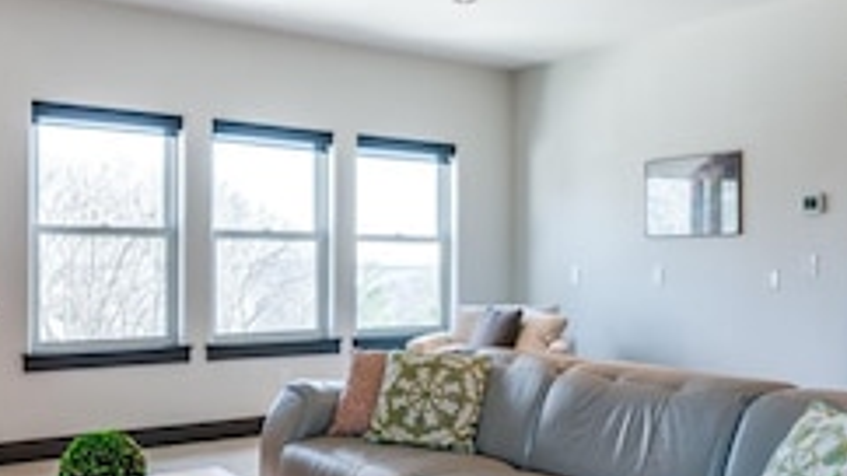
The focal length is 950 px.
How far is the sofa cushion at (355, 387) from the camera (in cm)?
389.6
